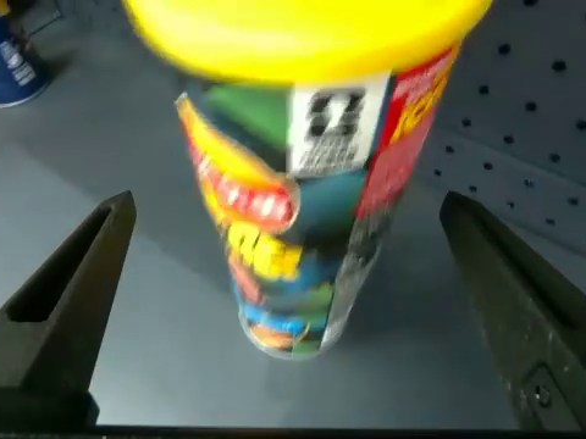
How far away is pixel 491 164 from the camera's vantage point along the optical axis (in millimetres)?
277

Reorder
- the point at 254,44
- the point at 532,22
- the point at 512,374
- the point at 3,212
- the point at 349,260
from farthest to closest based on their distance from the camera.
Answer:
the point at 3,212
the point at 532,22
the point at 349,260
the point at 512,374
the point at 254,44

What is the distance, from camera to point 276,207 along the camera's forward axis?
0.10 m

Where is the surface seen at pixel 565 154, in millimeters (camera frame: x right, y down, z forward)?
(157, -38, 249)

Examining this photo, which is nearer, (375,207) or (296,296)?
(375,207)

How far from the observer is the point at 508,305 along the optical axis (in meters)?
0.10

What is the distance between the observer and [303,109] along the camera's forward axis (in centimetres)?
7.1

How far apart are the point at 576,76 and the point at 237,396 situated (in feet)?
0.81

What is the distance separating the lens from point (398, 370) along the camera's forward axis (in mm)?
238

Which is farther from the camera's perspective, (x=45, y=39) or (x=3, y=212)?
(x=45, y=39)

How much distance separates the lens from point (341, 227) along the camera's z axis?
0.11m

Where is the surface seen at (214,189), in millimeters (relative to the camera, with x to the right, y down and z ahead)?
(-21, -8, 106)

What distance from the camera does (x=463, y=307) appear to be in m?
0.26

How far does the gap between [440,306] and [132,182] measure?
0.783 ft

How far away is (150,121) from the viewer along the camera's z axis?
0.35 meters

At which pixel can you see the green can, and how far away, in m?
(292, 244), 0.114 m

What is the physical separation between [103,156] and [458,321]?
29.1 cm
